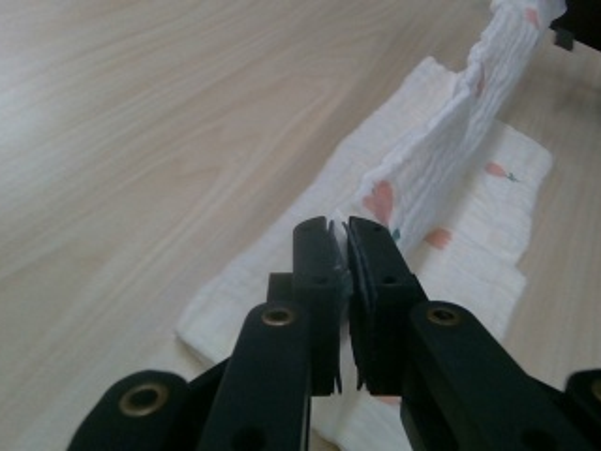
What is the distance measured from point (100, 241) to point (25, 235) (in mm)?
34

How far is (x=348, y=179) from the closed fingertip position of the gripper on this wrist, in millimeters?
147

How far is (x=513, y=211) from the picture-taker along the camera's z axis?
0.27 metres

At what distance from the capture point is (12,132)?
8.87 inches

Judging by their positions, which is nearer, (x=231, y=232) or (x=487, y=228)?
(x=231, y=232)

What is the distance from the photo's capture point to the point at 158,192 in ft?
0.73

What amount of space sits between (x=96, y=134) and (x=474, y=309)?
0.768 ft

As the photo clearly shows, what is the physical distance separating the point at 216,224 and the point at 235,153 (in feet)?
0.18

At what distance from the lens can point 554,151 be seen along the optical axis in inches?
12.59

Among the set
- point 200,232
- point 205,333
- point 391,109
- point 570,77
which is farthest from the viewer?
point 570,77

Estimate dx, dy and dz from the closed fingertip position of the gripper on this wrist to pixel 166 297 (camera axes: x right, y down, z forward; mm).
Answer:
(-71, 26, 74)

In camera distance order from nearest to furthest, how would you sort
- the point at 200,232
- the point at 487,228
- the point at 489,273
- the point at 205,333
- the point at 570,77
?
the point at 205,333 → the point at 200,232 → the point at 489,273 → the point at 487,228 → the point at 570,77

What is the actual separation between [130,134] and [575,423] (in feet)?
0.81

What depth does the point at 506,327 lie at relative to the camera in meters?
0.21

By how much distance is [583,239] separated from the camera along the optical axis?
26.6cm

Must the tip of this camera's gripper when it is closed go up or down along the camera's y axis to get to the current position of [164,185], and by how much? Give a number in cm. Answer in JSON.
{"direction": "up", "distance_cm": 3.0}

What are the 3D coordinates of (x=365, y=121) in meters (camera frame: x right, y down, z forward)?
(0.047, -0.075, 0.294)

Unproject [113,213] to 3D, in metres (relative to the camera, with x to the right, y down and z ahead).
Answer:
(-0.096, -0.006, 0.208)

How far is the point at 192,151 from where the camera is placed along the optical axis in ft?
0.80

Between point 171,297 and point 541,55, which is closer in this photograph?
point 171,297

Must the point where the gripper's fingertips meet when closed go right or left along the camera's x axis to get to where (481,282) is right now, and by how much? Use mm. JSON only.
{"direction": "right", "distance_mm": 92}

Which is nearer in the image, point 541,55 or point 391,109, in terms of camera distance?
point 391,109

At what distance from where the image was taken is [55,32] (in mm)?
284

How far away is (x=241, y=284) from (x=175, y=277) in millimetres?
31

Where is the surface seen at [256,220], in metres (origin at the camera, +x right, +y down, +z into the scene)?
(-0.024, -0.003, 0.223)

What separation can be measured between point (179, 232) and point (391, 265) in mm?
149

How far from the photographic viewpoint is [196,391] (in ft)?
0.20
